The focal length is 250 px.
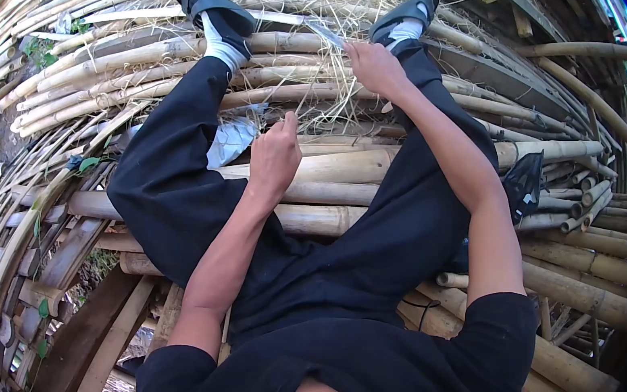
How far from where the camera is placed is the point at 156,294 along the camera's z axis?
80.6 cm

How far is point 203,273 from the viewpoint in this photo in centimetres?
32.5

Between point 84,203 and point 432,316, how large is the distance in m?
0.888

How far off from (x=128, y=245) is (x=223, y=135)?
1.229 ft

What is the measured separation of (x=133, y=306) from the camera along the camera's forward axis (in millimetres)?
452

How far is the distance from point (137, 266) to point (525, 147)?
1.146m

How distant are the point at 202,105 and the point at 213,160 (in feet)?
0.631

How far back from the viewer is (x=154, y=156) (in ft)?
1.023

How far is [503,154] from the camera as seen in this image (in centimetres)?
53.4

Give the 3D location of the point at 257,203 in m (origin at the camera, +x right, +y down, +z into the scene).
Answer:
(-0.078, 0.010, 0.341)

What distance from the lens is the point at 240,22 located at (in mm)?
487

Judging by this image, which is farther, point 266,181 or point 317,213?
point 317,213

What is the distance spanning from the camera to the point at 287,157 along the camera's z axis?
0.340 metres

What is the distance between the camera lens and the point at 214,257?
1.083 feet

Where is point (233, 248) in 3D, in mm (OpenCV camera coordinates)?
(-112, 75, 332)

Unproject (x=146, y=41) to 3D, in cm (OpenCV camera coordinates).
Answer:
(-50.9, -48.3, 52.5)

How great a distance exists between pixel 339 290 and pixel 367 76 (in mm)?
356

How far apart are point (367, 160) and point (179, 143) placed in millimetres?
357

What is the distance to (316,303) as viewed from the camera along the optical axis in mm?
389
